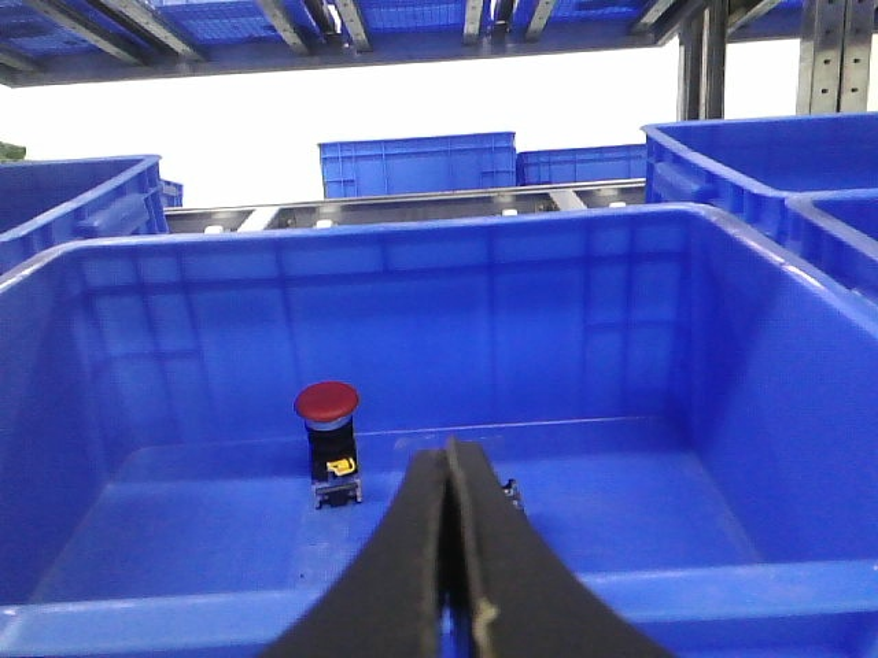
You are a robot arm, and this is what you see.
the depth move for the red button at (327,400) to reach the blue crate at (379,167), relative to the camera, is farther
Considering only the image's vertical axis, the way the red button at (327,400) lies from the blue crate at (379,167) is down.
